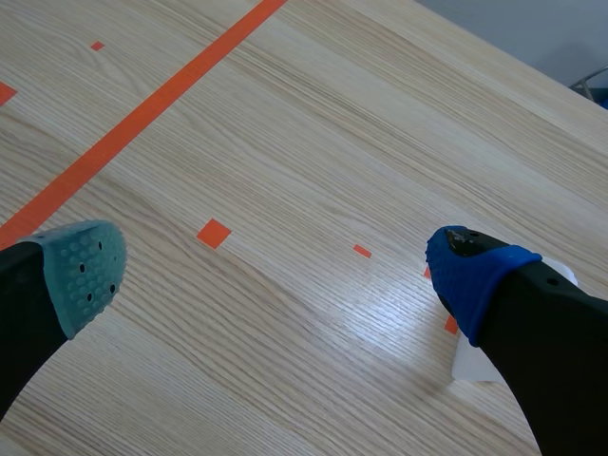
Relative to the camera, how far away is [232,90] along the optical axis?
0.351 m

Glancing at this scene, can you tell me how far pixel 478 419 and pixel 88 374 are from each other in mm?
277

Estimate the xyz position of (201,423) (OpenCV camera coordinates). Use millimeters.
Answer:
(-71, 129, 241)

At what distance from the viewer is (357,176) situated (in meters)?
0.340

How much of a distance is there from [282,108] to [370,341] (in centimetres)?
22.4

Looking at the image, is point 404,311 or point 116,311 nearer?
point 116,311

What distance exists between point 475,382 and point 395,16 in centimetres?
40.2

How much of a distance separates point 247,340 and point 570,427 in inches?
8.82

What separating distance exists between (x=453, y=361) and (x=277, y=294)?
14.7 centimetres

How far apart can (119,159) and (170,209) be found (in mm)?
63

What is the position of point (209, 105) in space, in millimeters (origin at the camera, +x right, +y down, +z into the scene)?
(-92, -110, 340)

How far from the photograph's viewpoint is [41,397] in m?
0.230

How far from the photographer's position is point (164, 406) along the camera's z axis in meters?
0.241

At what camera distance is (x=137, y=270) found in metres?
0.271

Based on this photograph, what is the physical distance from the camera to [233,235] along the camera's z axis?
0.296 meters

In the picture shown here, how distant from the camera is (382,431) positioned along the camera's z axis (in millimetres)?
259

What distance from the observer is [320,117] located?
0.359 meters

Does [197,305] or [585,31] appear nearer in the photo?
[197,305]

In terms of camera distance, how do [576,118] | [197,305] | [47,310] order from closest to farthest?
1. [47,310]
2. [197,305]
3. [576,118]

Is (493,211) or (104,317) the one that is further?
(493,211)

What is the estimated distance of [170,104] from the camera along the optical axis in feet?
1.091

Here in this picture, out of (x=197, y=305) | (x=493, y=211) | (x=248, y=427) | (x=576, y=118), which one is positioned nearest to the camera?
(x=248, y=427)

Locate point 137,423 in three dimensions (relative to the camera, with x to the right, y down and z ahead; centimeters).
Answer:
(-11.0, 12.6, 23.4)
